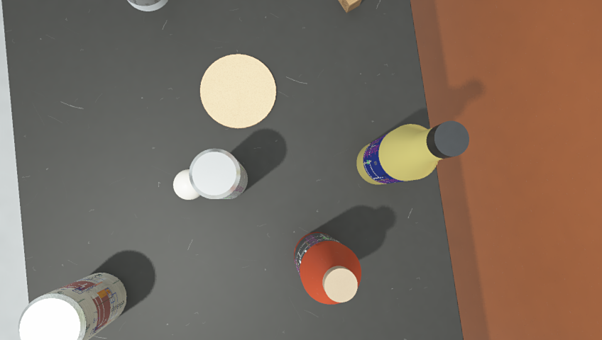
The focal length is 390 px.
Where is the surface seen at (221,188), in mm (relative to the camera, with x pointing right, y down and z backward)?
(-81, 19, -406)

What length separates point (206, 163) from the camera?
407 mm

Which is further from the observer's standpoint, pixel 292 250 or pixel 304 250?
pixel 292 250

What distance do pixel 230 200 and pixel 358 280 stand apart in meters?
0.22

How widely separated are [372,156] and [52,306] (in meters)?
0.38

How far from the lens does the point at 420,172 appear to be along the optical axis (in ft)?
1.31

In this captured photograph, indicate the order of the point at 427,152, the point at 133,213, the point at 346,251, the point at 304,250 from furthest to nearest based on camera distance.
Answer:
1. the point at 133,213
2. the point at 304,250
3. the point at 346,251
4. the point at 427,152

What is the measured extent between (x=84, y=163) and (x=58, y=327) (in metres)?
0.22

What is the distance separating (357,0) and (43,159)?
0.48m

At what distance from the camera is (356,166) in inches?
21.85

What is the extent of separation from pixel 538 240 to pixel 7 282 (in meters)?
1.56

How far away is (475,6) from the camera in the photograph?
878 millimetres

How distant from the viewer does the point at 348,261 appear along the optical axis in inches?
15.44

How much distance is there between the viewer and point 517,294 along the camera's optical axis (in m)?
0.86

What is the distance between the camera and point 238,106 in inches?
21.44

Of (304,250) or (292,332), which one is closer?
(304,250)

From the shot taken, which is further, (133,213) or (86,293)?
(133,213)

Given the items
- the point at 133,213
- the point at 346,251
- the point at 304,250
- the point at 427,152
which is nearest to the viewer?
the point at 427,152

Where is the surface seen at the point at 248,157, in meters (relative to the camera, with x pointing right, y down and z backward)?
(-0.072, -0.017, -0.544)

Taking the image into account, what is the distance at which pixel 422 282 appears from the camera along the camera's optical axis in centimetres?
55.0

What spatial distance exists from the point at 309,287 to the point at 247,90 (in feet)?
0.94

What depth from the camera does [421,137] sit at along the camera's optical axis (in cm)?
35.8

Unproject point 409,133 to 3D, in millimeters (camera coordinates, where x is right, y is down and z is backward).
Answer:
(108, -36, -391)
